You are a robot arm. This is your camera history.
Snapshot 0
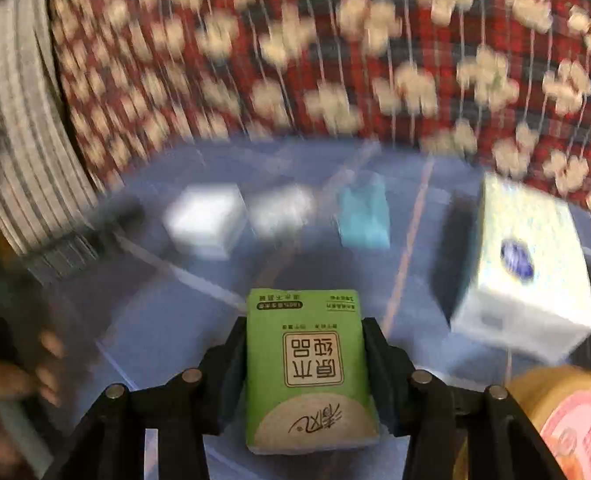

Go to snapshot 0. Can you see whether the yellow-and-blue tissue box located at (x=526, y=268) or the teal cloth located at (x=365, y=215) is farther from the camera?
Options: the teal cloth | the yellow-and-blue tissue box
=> the teal cloth
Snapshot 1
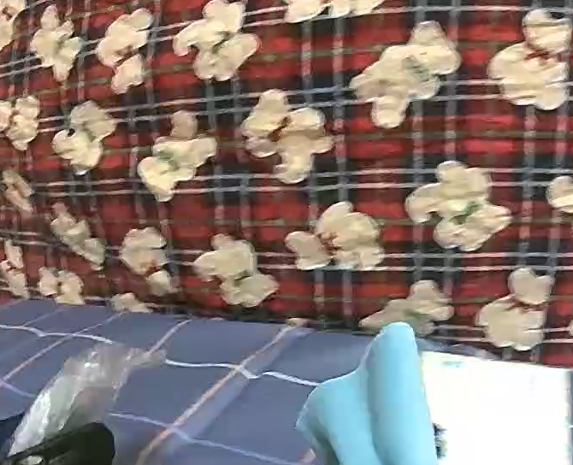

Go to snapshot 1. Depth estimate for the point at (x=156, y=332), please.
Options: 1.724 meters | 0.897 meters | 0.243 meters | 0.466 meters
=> 0.466 meters
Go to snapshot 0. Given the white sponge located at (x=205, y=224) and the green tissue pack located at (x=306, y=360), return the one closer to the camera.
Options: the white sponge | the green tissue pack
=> the green tissue pack
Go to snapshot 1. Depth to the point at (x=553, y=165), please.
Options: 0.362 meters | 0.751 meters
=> 0.362 meters
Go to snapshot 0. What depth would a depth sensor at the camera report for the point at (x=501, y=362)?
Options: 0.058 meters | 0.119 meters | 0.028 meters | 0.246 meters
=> 0.119 meters
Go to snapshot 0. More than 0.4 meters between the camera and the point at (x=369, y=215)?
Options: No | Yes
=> No
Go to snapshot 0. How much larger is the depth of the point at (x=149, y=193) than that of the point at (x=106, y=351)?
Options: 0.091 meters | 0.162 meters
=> 0.162 meters
